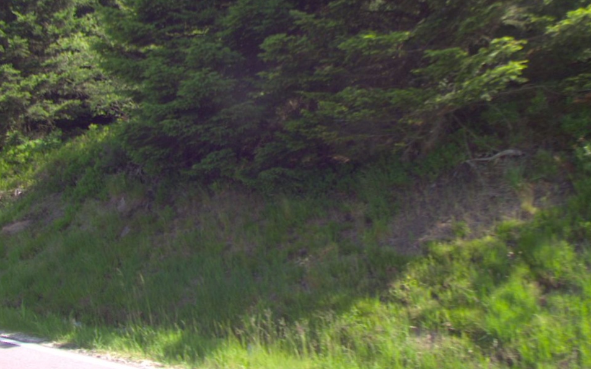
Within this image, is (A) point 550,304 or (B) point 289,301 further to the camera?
(B) point 289,301

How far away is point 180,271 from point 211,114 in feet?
8.44

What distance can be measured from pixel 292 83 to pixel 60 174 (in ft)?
25.7

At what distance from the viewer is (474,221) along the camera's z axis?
8380mm

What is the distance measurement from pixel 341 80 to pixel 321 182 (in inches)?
68.2

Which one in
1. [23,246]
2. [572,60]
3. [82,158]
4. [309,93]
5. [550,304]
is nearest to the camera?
[550,304]

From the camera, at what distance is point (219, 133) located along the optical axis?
33.1 feet

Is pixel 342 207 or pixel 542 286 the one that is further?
pixel 342 207

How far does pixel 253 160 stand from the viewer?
1140 cm

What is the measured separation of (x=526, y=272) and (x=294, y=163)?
4753 mm

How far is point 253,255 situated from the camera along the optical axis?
31.4 feet

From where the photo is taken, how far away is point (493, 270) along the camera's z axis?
24.7 ft

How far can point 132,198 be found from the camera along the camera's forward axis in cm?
1253

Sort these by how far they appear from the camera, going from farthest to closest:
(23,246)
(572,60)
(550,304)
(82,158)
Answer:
(82,158)
(23,246)
(572,60)
(550,304)

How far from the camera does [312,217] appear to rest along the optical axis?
9.86m

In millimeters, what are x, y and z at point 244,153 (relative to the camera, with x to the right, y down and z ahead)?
(-967, -568, 11536)

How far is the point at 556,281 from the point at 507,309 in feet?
2.11

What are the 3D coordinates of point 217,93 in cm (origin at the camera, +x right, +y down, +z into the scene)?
(-123, -139, 969)

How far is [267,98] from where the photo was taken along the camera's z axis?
11739 mm

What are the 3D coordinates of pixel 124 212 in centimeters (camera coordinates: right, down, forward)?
(-351, 55, 1231)

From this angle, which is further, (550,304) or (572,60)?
(572,60)

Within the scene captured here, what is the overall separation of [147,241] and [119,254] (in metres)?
0.56

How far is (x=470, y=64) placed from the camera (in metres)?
7.81
